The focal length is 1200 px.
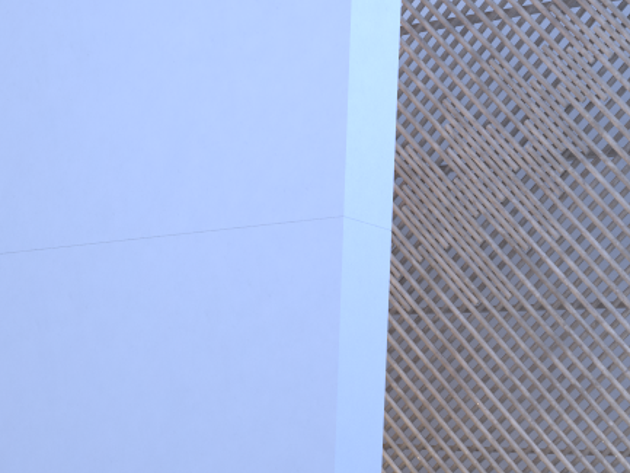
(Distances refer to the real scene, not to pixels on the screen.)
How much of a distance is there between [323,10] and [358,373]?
2.60 ft

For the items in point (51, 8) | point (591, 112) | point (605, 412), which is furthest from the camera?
point (591, 112)

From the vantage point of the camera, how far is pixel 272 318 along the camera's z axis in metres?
2.92

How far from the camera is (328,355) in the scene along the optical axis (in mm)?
2801

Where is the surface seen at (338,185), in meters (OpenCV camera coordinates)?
(0.05, -0.10, 2.86)

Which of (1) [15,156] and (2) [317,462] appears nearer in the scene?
(2) [317,462]

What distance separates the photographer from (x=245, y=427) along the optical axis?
2.92 m

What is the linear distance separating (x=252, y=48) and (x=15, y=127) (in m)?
0.87

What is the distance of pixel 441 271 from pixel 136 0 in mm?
3967

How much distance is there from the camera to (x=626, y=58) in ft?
22.0

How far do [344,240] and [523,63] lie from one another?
4407 millimetres

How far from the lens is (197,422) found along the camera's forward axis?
3.02 meters

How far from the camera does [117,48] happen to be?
3.37 metres

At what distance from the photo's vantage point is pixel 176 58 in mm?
3227

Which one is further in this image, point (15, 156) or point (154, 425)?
point (15, 156)

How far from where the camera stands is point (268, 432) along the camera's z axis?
2876 mm

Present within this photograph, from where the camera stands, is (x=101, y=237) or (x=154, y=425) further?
(x=101, y=237)

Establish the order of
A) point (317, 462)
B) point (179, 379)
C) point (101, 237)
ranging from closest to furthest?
1. point (317, 462)
2. point (179, 379)
3. point (101, 237)

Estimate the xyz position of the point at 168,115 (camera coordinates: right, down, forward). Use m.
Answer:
(-0.36, -0.27, 3.22)

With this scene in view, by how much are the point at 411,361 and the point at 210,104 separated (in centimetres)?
413

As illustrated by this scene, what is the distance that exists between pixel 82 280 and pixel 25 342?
0.93 feet

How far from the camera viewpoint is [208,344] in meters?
3.03

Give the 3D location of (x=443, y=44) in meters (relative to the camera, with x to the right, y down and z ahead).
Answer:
(0.71, -0.99, 7.29)
